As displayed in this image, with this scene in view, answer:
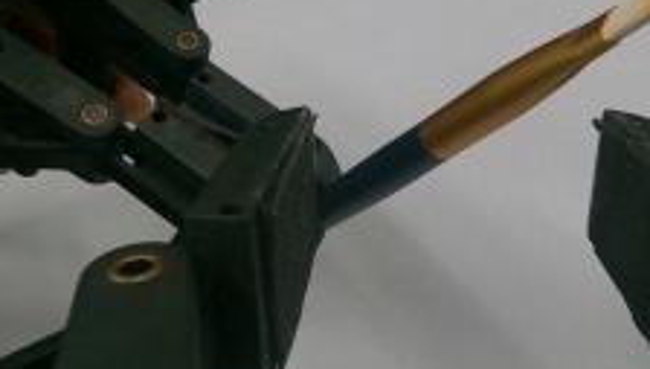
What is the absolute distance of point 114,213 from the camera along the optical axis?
31.1cm

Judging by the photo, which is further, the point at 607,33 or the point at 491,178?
the point at 491,178

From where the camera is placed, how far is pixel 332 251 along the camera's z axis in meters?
0.248

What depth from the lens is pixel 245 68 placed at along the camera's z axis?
0.382 meters

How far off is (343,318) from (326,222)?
0.103 metres

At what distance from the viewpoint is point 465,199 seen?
0.246 meters

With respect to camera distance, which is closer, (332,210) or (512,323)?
(332,210)

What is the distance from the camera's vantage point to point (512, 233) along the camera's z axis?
225 mm

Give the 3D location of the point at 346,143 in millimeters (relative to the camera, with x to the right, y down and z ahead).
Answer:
(11, -19, 297)

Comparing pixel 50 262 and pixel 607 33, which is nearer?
pixel 607 33

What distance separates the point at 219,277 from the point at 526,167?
0.650ft

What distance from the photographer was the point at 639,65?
271 millimetres

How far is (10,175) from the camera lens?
1.201 ft

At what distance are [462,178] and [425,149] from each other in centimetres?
16.3

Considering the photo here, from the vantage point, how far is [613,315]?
0.188m

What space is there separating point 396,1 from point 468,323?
246mm

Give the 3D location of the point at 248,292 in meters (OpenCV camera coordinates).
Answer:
(-0.008, 0.012, 0.073)

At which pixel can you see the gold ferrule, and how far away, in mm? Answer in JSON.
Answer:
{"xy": [500, 100], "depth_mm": 83}
